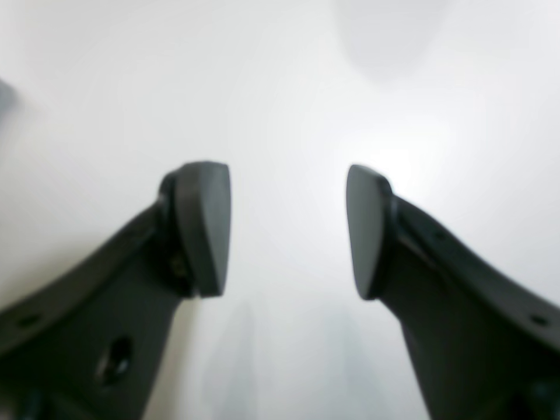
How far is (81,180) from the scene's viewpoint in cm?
17.0

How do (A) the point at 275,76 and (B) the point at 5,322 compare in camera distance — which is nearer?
(B) the point at 5,322

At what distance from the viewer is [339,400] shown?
0.178m

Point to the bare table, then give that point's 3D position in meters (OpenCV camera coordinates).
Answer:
[286,87], at (0.005, -0.079, 0.206)

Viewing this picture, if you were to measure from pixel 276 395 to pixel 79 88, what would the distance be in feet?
0.655

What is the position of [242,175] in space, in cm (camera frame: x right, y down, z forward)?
(-2.2, -2.1, 18.9)

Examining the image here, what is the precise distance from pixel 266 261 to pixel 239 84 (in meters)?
0.110

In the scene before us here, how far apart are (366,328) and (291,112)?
140 mm

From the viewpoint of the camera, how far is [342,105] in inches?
8.35

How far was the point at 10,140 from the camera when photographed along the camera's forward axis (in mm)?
166

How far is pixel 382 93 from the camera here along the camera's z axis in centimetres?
22.1

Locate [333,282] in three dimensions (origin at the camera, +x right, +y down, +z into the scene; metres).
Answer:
(0.032, 0.043, 0.190)

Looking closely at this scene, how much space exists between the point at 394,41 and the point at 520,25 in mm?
130

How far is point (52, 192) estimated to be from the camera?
0.166 m

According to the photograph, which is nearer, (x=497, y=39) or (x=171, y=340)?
(x=171, y=340)

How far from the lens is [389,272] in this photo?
0.280 feet

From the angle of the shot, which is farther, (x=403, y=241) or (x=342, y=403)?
(x=342, y=403)

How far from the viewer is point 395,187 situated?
20.9 centimetres
